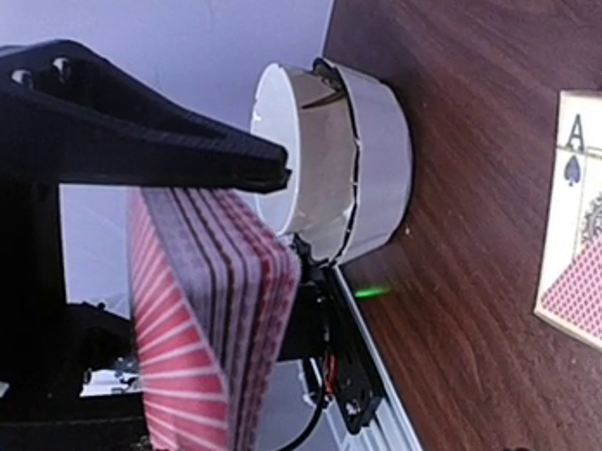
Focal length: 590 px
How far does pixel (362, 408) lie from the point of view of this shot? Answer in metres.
0.432 metres

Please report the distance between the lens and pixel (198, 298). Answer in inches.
3.5 inches

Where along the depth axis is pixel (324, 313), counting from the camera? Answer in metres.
0.482 metres

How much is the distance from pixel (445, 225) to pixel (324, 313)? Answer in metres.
0.179 metres

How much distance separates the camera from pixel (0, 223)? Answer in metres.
0.144 metres

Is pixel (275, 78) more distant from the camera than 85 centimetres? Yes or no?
No

